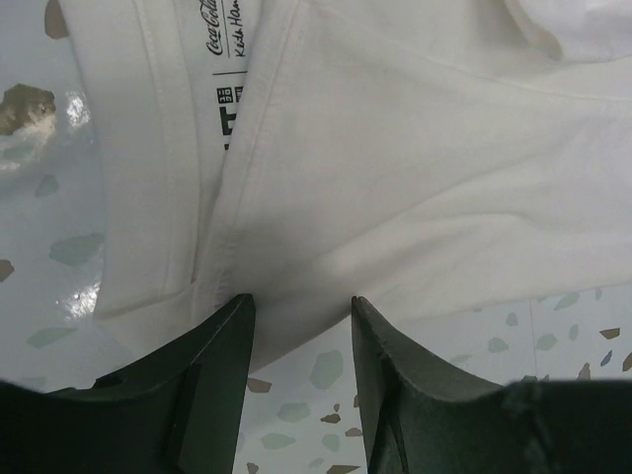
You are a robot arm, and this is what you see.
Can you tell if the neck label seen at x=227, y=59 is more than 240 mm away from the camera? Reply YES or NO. NO
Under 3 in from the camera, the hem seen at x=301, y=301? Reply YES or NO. NO
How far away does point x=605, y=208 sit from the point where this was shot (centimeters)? I'd estimate 19.6 cm.
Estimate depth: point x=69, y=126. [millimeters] Roughly 116 mm from the viewpoint.
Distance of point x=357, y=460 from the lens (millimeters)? About 203 mm from the camera.
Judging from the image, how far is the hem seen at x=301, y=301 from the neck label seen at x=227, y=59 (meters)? roughly 0.093 m
